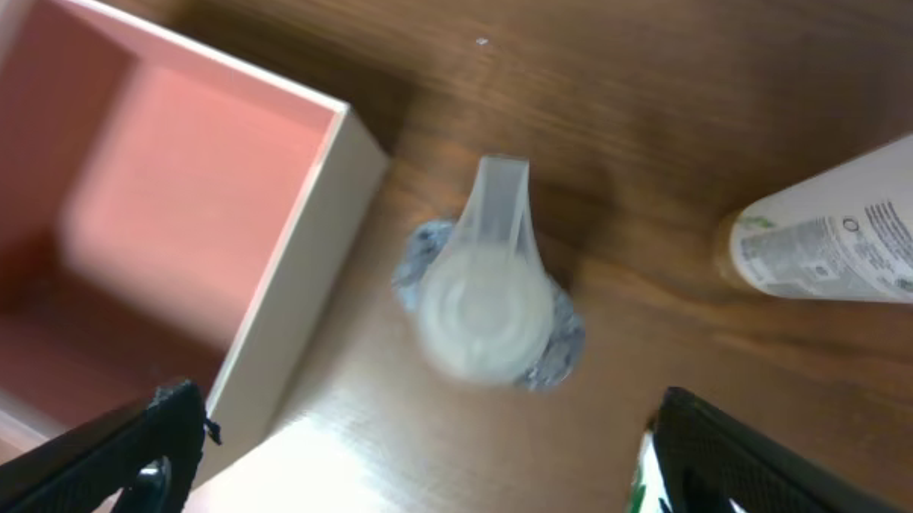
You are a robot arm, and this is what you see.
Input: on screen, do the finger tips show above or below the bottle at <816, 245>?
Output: below
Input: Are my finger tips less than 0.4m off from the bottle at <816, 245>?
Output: yes
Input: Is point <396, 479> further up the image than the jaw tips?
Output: no
